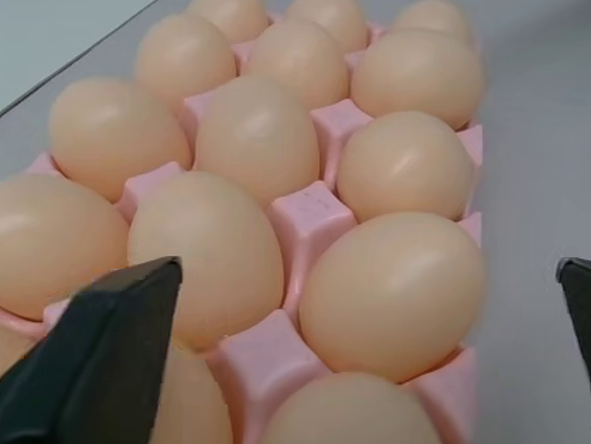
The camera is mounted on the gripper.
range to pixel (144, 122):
173 mm
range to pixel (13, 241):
135 mm
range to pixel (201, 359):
123 mm
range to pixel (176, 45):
205 mm
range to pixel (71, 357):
66 mm
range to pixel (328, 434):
99 mm
